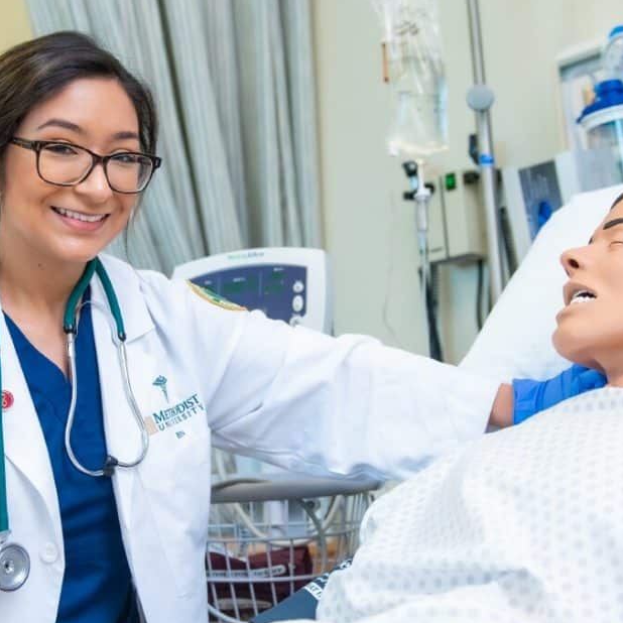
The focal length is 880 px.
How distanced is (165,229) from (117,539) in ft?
3.94

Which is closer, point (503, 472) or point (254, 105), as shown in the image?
point (503, 472)

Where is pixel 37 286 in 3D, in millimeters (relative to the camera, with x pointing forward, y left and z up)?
(1227, 383, 35)

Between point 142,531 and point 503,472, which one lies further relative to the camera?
point 142,531

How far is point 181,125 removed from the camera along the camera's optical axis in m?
2.35

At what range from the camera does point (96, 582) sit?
113cm

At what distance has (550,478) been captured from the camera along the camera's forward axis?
32.8 inches

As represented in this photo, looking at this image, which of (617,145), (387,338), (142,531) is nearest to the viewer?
(142,531)

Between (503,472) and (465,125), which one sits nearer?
(503,472)

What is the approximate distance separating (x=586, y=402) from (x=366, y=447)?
0.37 m

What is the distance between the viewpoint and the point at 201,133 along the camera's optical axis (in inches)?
91.0

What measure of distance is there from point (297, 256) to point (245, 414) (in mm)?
551

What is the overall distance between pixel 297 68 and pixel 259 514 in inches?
55.7

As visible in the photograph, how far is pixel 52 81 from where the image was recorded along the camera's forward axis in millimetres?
1142

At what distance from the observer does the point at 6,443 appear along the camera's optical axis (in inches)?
41.9

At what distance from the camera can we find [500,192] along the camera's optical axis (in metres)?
2.10

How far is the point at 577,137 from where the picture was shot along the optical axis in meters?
1.90

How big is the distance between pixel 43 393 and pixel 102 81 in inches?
16.8

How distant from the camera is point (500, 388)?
4.10 ft

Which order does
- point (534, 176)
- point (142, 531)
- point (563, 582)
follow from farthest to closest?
point (534, 176) → point (142, 531) → point (563, 582)

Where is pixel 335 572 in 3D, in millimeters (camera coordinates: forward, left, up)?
(955, -25, -281)

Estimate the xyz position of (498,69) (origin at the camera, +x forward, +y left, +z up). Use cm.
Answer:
(215, -45, 59)

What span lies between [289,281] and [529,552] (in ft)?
3.55
